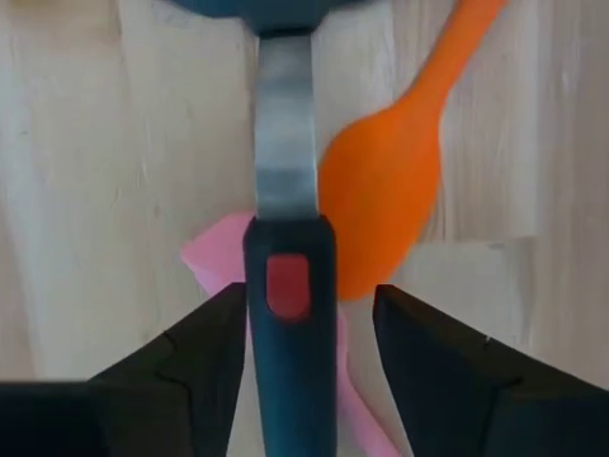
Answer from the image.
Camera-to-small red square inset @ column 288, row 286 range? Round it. 11 cm
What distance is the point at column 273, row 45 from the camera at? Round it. 12 cm
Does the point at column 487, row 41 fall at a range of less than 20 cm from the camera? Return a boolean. true
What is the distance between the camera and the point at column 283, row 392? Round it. 12 cm
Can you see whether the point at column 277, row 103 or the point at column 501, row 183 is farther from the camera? the point at column 501, row 183
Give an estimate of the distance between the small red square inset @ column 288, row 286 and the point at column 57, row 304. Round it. 9 cm
